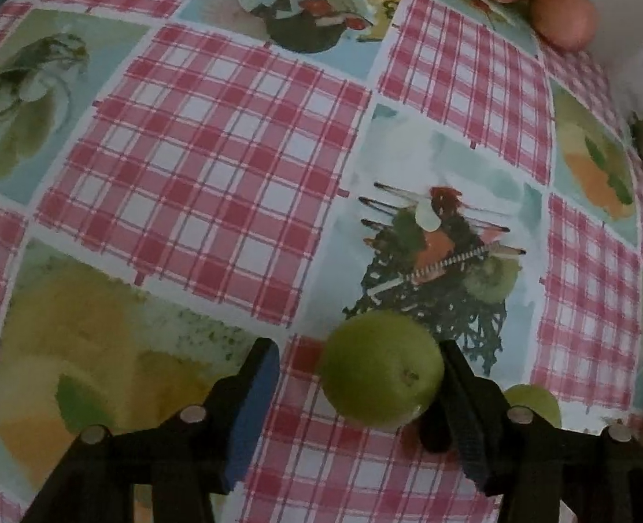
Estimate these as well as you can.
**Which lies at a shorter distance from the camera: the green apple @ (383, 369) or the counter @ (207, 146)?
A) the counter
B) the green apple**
B)

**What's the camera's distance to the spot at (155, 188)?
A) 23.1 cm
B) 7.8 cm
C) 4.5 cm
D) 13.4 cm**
D)

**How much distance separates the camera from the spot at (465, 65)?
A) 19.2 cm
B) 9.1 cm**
A)

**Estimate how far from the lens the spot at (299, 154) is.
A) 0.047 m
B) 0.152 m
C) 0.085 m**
B)

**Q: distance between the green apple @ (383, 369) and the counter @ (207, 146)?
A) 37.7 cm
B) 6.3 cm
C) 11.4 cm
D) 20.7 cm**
C)

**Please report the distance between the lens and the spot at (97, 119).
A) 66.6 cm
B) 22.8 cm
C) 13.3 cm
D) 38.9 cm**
C)

